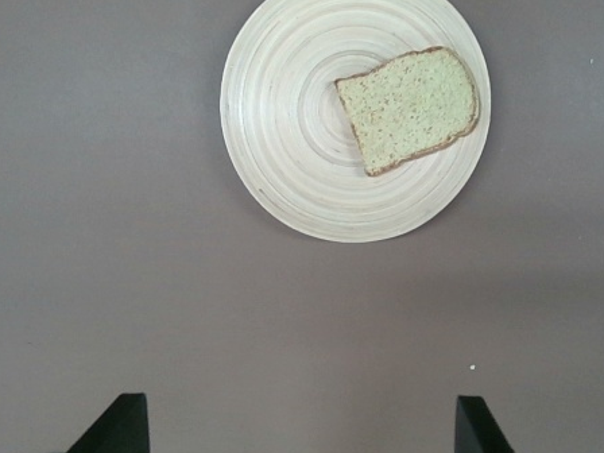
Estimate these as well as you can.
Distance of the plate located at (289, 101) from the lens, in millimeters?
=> 613 millimeters.
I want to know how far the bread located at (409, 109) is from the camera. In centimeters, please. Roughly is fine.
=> 57 centimeters.
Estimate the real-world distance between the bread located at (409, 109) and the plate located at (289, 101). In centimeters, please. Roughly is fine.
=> 14 centimeters.
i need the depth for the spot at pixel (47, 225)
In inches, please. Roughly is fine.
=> 27 inches.
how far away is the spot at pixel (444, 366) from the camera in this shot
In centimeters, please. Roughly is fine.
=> 66 centimeters.
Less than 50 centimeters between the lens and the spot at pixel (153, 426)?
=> No.
